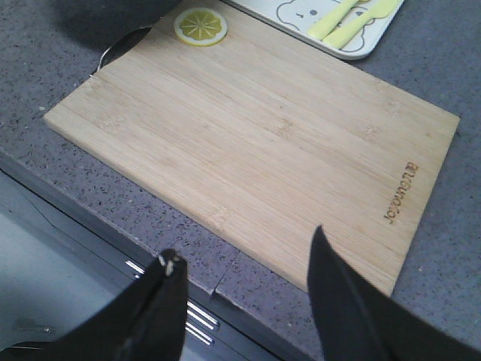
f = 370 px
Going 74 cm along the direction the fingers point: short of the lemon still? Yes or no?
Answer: no
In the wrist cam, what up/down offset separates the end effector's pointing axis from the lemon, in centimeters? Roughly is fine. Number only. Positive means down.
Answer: -8
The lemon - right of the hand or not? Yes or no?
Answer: no
